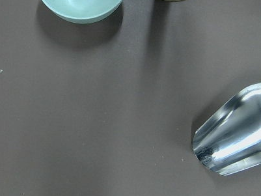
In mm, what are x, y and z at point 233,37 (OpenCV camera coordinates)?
(156, -92, 471)

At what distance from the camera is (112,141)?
43.1 cm

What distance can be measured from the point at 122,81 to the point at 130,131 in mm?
74

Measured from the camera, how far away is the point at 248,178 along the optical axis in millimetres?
433

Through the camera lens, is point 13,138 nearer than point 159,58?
Yes

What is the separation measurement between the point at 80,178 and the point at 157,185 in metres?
0.107

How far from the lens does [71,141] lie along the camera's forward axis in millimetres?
428

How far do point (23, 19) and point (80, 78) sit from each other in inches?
5.20

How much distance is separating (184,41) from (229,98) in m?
0.106

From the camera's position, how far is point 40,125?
16.88 inches

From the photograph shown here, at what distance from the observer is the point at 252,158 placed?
0.412 meters

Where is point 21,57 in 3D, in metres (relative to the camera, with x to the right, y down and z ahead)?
(-0.166, -0.063, 0.446)

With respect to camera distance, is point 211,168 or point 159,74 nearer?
point 211,168

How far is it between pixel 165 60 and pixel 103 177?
19.4 centimetres

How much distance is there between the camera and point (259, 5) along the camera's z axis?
48.4 cm

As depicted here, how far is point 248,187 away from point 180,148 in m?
0.104

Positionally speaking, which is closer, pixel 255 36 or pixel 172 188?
pixel 172 188

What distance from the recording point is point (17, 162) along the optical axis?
16.42 inches

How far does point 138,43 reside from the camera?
18.15 inches

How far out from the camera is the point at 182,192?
424mm

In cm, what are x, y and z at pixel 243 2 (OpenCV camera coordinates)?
(17.6, -15.0, 48.3)
